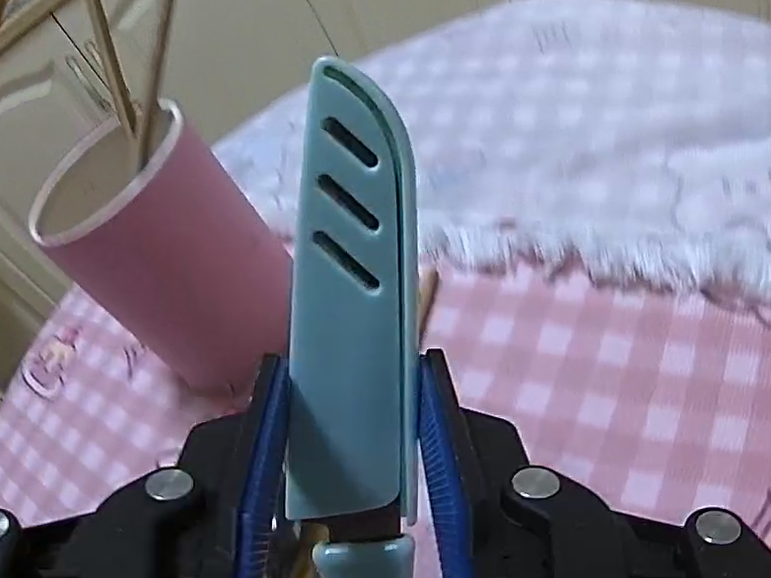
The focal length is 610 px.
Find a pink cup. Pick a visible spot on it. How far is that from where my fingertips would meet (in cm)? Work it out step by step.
Where the fingertips would meet: pixel (358, 384), depth ≈ 12.9 cm
Pink cup: pixel (170, 248), depth ≈ 22.1 cm
Ahead = object depth - fingertip depth = 22.1 - 12.9 = 9.2 cm
Right of the fingertips ≈ -7.0 cm
Down from the fingertips ≈ -2.5 cm
Total distance = √(ahead² + right² + down²) = √(9.2² + (-7.0)² + (-2.5)²) = 11.8 cm
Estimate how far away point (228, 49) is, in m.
1.173
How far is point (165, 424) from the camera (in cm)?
27.2
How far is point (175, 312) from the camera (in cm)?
23.6
